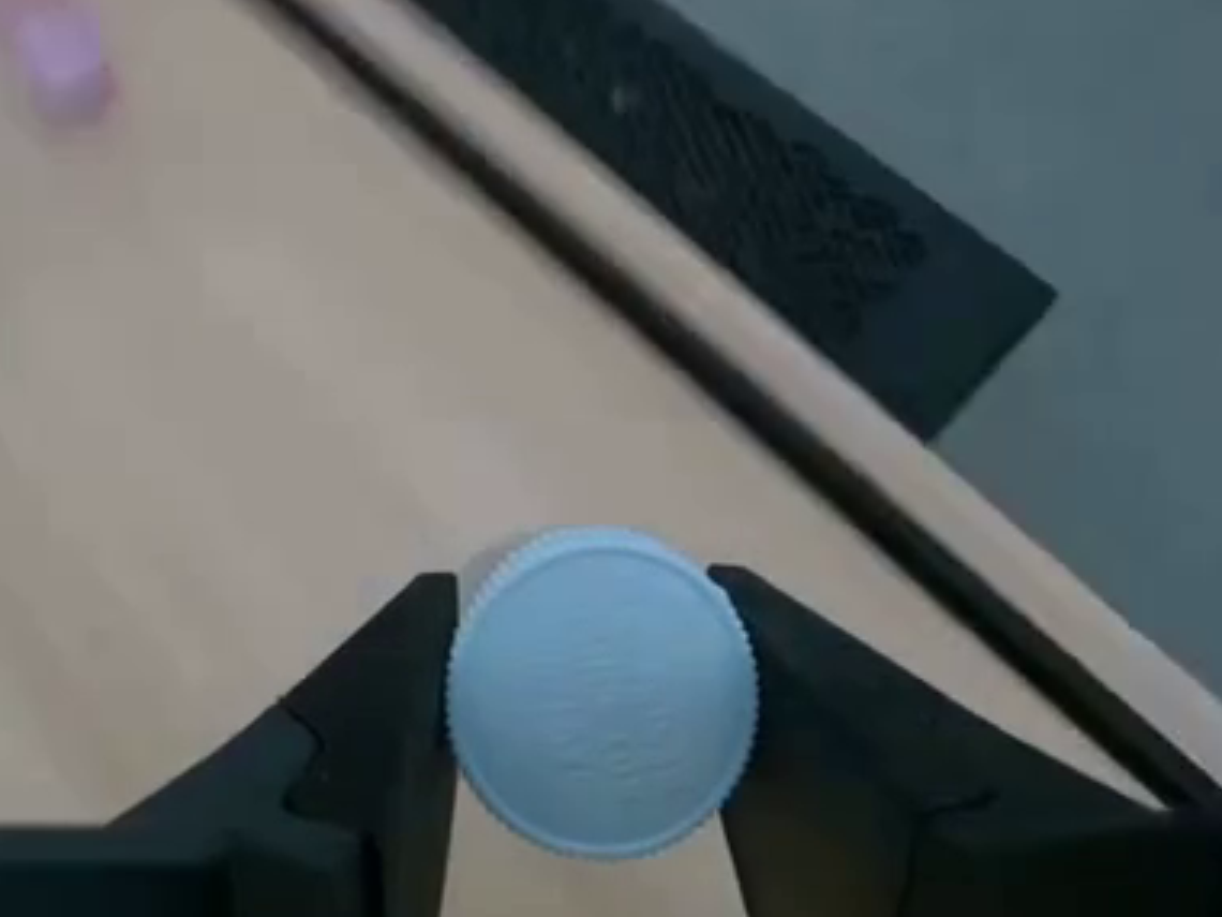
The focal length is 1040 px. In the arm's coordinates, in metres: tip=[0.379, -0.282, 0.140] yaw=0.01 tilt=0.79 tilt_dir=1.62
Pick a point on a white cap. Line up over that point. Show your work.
White cap: pixel (599, 674)
Where the gripper would land: (572, 615)
Gap right in the image ≈ 0.000 m
Gap up in the image ≈ -0.011 m
Image right, in the arm's axes = (cos(yaw), sin(yaw)) = (cos(0.01), sin(0.01)) = (1.000, 0.010)
Image up, in the arm's axes = (-sin(yaw), cos(yaw)) = (-0.010, 1.000)
Move = gap right × image right + gap up × image up = 0.000 × (1.000, 0.010) + (-0.011) × (-0.010, 1.000) = (0.000, -0.011) m
Goal = tip + move = (0.379, -0.282) + (0.000, -0.011) = (0.379, -0.293) m
Distance to move = √(0.000² + (-0.011)²) = 0.011 m
Lined up to begin with (within 0.02 m)? 0.011 < 0.02, so yes
